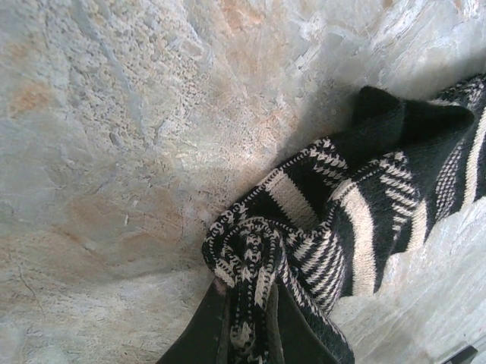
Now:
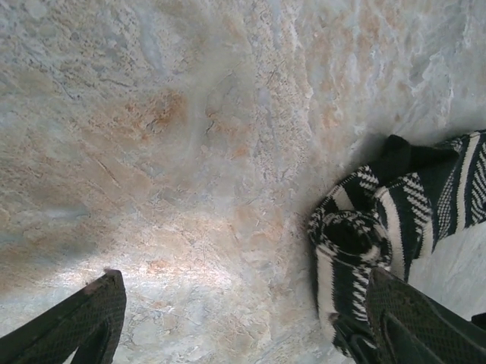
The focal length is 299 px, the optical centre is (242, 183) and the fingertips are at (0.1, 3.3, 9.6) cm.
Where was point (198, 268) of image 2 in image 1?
[26, 307]
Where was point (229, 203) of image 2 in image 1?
[48, 199]
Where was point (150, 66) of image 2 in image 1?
out of view
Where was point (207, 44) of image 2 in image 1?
out of view
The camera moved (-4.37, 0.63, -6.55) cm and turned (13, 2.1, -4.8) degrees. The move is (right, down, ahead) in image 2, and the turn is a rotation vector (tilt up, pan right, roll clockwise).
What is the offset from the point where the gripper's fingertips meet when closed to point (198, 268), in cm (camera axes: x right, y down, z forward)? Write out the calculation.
In image 1: (26, 307)
Lens distortion: small
Without the rotation = (26, 307) rotated by (-13, -2.1, 4.8) degrees = (-35, 379)
Parallax in x = -35 − 198 = -233 px
Pixels from centre = -35 − 242 = -277 px
Depth = (focal length × move right − pixels from centre × move ahead) ÷ parallax = (299 × (-4.37) − (-277) × (-6.55)) ÷ (-233) = (-1306.63 − 1814.35) ÷ (-233) = -3120.98 ÷ (-233) = 13.4 cm
Right of the camera = (x − centre x) × depth ÷ focal length = (198 − 242) × 13.4 ÷ 299 = -2.0 cm
Down from the camera = (y − centre y) × depth ÷ focal length = (268 − 183) × 13.4 ÷ 299 = 3.8 cm
Offset = (right, down, depth) − fingertips = (-2.0, 3.8, 13.4) − (0.1, 3.3, 9.6) = (-2.1, 0.5, 3.8) cm
Between the fingers? no
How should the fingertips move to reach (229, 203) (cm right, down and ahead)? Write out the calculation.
In image 1: (48, 199)
Lens distortion: small
Without the rotation = (48, 199) rotated by (-13, -2.1, 4.8) degrees = (22, 252)
Parallax in x = 22 − 229 = -207 px
Pixels from centre = 22 − 242 = -220 px
Depth = (focal length × move right − pixels from centre × move ahead) ÷ parallax = (299 × (-4.37) − (-220) × (-6.55)) ÷ (-207) = (-1306.63 − 1441) ÷ (-207) = -2747.63 ÷ (-207) = 13.3 cm
Right of the camera = (x − centre x) × depth ÷ focal length = (229 − 242) × 13.3 ÷ 299 = -0.6 cm
Down from the camera = (y − centre y) × depth ÷ focal length = (203 − 183) × 13.3 ÷ 299 = 0.9 cm
Offset = (right, down, depth) − fingertips = (-0.6, 0.9, 13.3) − (0.1, 3.3, 9.6) = (-0.7, -2.4, 3.7) cm
Between the fingers? no
